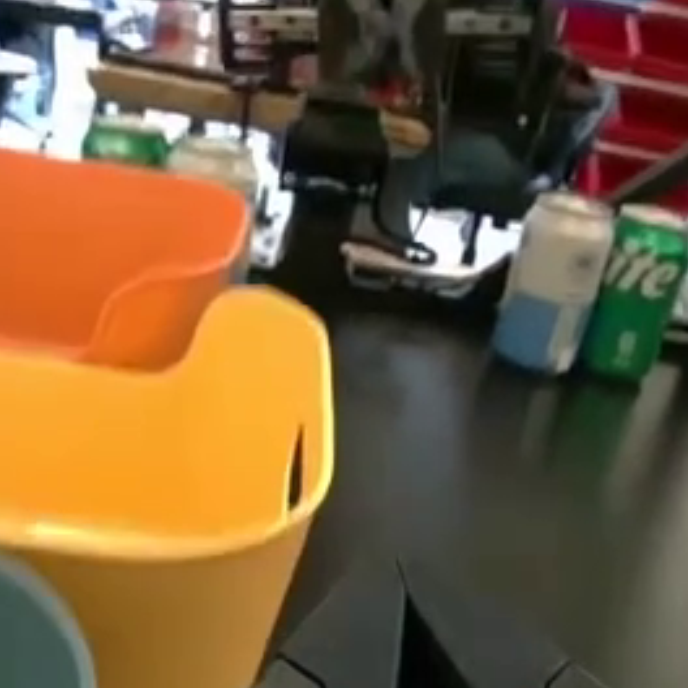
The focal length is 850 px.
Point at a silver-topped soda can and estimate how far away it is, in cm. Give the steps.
Pixel: (564, 246)
Edges: (512, 270), (595, 294)
Size in the image = sqrt((595 - 512)**2 + (294 - 270)**2) = 86 px
Actual size ~ 6.2 cm
Distance from the camera = focal length * actual size / size in the image = 850 * 6.2 / 86 = 61.3 cm
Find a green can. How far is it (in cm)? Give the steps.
Pixel: (647, 272)
Edges: (602, 283), (674, 304)
Size in the image = sqrt((674 - 602)**2 + (304 - 283)**2) = 75 px
Actual size ~ 5.5 cm
Distance from the camera = focal length * actual size / size in the image = 850 * 5.5 / 75 = 62.3 cm
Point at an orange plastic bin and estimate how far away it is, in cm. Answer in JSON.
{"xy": [27, 248], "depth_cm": 50.5}
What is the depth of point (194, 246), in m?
0.499
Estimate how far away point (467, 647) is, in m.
0.077
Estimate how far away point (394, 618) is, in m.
0.083
